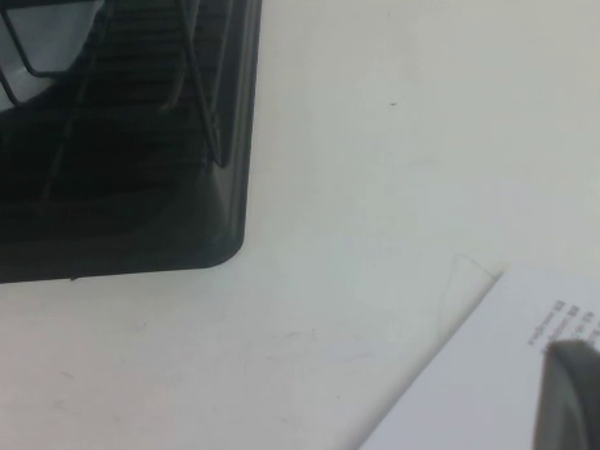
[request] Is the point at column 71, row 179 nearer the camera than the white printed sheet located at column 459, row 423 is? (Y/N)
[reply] N
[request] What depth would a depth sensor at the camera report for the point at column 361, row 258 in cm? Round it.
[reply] 33 cm
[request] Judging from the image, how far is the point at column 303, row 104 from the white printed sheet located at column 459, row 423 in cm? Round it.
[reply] 22 cm
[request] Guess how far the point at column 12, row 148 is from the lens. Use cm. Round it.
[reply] 36 cm
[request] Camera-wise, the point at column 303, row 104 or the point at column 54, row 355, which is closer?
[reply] the point at column 54, row 355
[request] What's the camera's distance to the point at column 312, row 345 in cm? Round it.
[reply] 30 cm
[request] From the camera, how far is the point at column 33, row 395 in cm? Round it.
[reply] 29 cm
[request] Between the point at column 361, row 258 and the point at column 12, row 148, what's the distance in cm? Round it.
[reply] 16 cm
